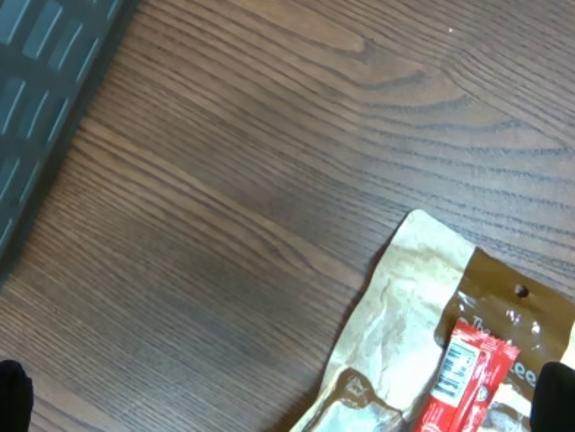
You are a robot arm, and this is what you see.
1. please estimate depth for pixel (331, 281)
[A] 29.0 cm
[B] 40.6 cm
A
2. Is the gap between the camera and pixel (101, 216) smaller than 70 cm?
[A] Yes
[B] No
A
3. Which is closest to the camera between pixel (18, 88) and pixel (139, 233)?
[A] pixel (139, 233)
[B] pixel (18, 88)
B
